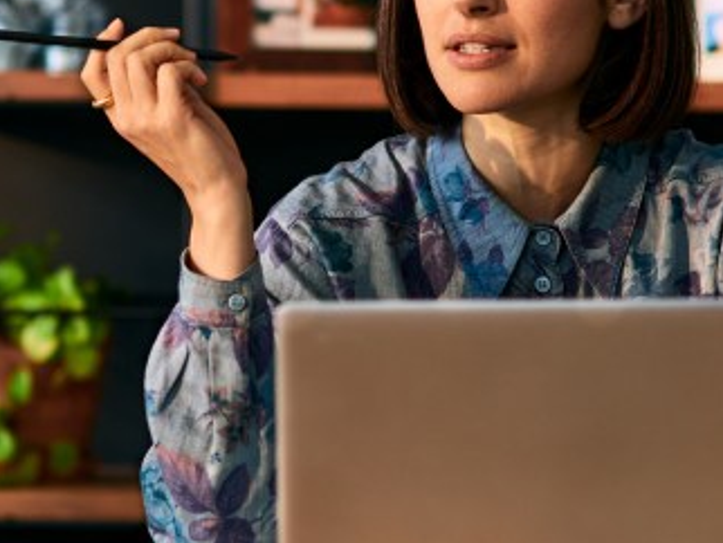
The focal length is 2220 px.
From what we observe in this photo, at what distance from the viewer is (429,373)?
47.0 inches

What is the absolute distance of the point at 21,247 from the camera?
10.5 ft

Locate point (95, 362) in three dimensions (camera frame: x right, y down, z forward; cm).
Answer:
(-36, 12, 305)

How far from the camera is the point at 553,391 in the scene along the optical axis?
1.19m

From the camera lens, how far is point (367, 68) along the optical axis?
3039mm

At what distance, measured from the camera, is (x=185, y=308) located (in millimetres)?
1595

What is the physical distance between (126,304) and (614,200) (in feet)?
4.93

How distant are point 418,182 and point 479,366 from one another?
703 millimetres

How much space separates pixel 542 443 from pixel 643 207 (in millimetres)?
693

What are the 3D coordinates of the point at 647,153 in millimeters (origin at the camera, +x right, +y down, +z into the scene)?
(244, -100, 1887)

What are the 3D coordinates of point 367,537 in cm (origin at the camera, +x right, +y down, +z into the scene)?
(0, 14, 122)

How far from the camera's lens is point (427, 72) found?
189 cm

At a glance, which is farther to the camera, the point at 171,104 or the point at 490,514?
the point at 171,104

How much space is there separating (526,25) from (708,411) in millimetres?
626

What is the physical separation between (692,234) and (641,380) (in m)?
0.67

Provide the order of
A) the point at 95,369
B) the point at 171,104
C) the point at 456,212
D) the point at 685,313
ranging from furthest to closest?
the point at 95,369, the point at 456,212, the point at 171,104, the point at 685,313

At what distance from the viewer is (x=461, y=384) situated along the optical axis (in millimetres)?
1193

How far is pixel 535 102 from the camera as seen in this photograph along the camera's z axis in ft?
6.04

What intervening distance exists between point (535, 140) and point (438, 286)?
148mm

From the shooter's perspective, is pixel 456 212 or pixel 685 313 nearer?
pixel 685 313

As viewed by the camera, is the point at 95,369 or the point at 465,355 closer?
the point at 465,355

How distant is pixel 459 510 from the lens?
1205 mm

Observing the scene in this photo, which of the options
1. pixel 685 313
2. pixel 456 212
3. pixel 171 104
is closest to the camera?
pixel 685 313
